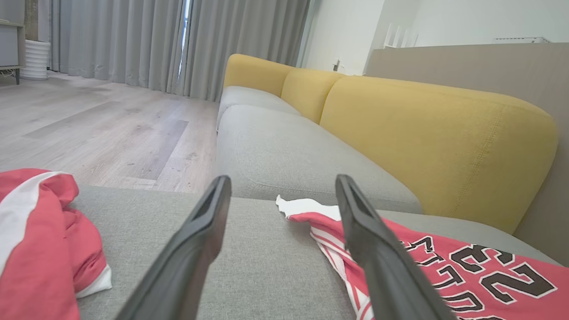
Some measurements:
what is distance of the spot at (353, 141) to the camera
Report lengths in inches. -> 50.2
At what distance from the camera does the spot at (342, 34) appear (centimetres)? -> 230.7
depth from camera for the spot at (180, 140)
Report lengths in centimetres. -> 175.1
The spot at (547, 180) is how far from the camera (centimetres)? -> 77.0
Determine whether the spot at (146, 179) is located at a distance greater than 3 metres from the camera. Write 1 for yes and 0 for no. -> 0
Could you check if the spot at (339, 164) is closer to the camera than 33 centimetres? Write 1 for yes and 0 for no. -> 0
